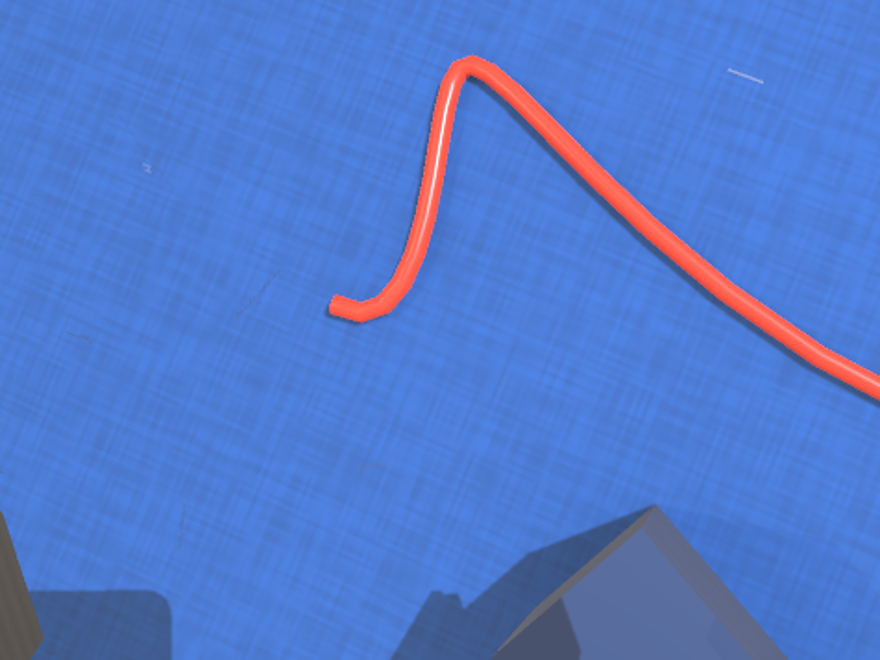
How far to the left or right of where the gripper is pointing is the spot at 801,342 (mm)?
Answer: 60 mm right, approximately.
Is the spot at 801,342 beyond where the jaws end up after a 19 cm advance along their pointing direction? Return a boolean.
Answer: False
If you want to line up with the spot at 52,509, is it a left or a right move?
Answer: My answer: left.
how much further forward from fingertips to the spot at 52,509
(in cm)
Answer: Something like 12.7 cm.
